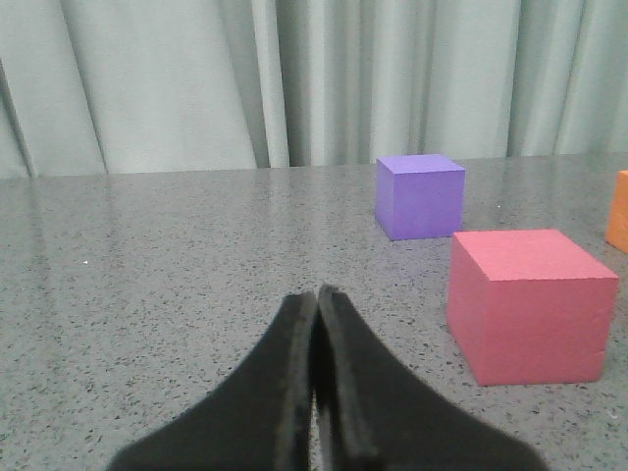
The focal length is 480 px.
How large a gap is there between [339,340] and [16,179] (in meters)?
0.67

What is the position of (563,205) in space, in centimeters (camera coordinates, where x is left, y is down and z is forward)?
(-25.0, -0.8, 48.7)

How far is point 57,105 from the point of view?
1.977 feet

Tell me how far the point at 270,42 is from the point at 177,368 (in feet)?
1.47

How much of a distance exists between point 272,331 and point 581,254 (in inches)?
8.03

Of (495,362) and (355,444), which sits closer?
(355,444)

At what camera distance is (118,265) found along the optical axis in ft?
1.24

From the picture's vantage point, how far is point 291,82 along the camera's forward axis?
64.0cm

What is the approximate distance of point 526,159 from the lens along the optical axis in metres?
0.67

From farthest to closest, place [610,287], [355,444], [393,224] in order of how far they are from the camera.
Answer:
1. [393,224]
2. [610,287]
3. [355,444]

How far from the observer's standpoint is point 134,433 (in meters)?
0.22

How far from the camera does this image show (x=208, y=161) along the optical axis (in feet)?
2.14

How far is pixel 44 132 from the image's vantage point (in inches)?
24.15

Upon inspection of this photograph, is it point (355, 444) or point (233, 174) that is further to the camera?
point (233, 174)

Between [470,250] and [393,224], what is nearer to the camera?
[470,250]

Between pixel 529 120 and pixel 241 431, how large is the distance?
0.70m

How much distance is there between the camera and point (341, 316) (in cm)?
10.4

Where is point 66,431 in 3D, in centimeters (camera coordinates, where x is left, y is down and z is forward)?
(11.2, 9.8, 21.9)

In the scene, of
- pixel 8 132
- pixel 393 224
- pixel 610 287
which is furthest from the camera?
pixel 8 132

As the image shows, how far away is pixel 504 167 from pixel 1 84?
641 millimetres

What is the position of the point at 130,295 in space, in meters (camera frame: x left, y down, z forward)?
(0.127, 0.057, 0.333)

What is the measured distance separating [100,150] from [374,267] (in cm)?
44.4

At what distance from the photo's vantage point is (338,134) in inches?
26.26
